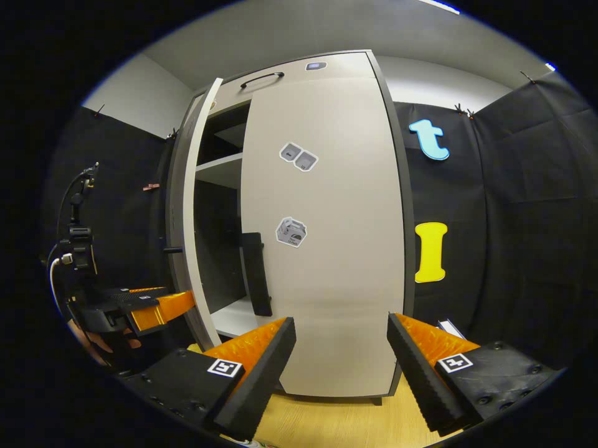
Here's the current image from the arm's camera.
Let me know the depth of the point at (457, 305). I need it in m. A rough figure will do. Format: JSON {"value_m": 0.66}
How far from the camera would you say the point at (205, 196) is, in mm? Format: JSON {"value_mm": 545}
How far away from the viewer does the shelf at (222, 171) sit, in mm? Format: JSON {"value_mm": 474}
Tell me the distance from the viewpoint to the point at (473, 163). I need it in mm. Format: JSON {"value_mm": 651}
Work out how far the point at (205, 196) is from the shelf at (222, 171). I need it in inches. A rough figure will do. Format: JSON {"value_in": 5}
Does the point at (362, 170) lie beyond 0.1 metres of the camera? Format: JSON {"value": true}
